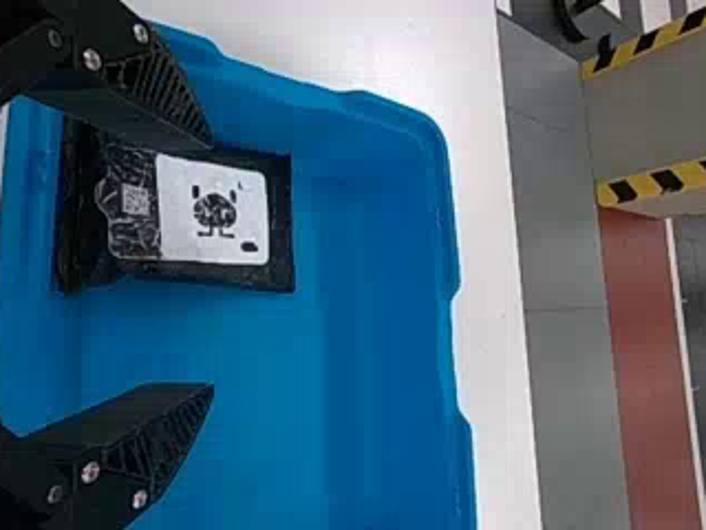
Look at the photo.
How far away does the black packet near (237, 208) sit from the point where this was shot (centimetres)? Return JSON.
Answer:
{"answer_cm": 27.9}
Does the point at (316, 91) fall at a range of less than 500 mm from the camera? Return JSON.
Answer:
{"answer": true}
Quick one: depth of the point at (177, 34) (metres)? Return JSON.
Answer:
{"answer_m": 0.221}
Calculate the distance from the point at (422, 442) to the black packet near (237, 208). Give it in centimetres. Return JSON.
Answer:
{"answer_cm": 18.8}
